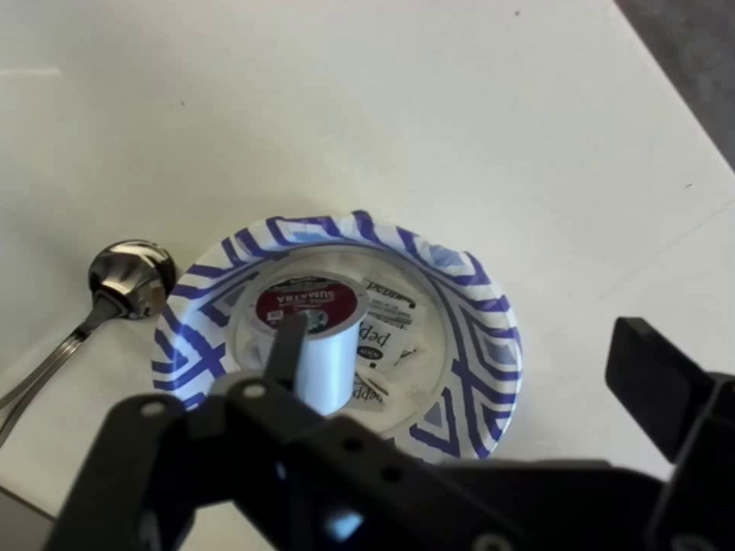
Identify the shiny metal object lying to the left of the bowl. It is a metal spoon.
Is the spot at pixel [416, 339] or the coffee pod seen at [333, 352] the nearer one? the coffee pod seen at [333, 352]
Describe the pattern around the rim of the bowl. Blue stripes on white
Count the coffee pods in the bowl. One coffee pod
Depth comparison between the spot at pixel [661, 422] and the worktop seen at [393, 131]: which is farther? The worktop seen at [393, 131] is the more distant one.
